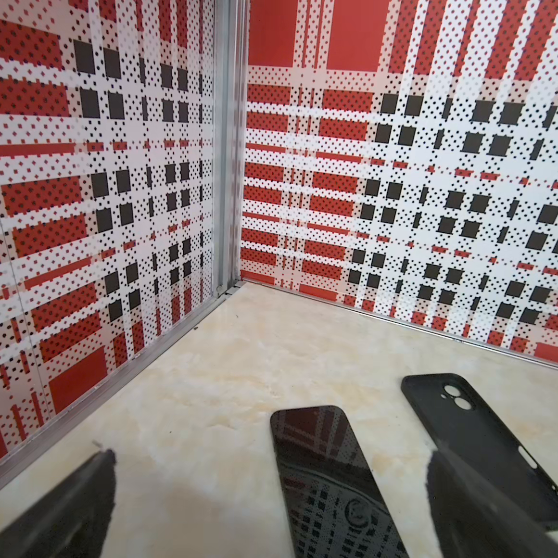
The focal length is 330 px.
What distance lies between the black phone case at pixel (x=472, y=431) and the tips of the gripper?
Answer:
About 29.9 cm.
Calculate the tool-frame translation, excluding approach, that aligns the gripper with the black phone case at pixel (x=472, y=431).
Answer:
Right 19.4 cm, down 16.8 cm.
